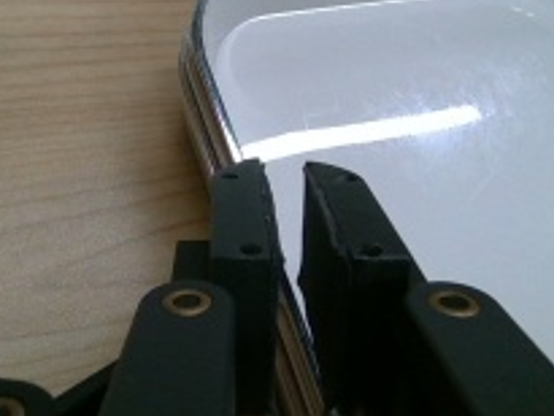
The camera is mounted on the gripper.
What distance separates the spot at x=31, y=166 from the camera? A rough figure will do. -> approx. 13 centimetres
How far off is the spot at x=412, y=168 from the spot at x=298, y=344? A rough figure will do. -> approx. 8 centimetres
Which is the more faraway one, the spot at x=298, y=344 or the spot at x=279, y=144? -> the spot at x=279, y=144
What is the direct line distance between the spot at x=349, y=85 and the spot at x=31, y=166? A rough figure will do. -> approx. 8 centimetres
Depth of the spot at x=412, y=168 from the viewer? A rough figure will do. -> approx. 15 centimetres
